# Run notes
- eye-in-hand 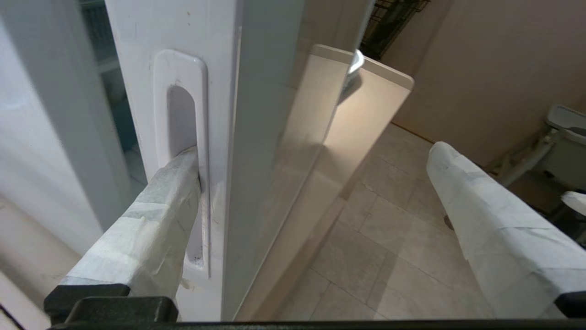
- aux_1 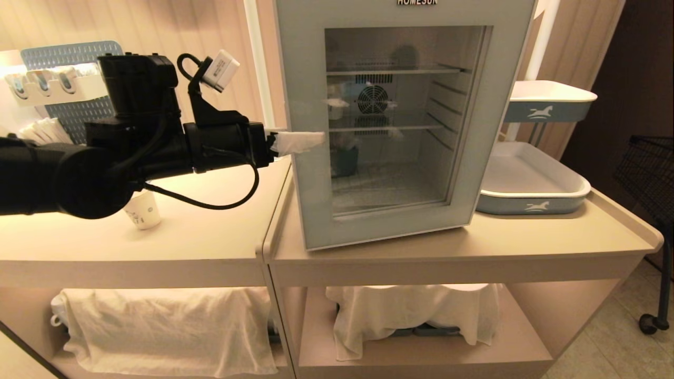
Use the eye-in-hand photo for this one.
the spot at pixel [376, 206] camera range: 1.74 m
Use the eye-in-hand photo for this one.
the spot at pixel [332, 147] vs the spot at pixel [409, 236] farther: the spot at pixel [409, 236]
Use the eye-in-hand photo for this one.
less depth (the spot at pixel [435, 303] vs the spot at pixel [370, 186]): the spot at pixel [435, 303]
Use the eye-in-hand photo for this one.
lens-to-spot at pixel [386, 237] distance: 1.62 m
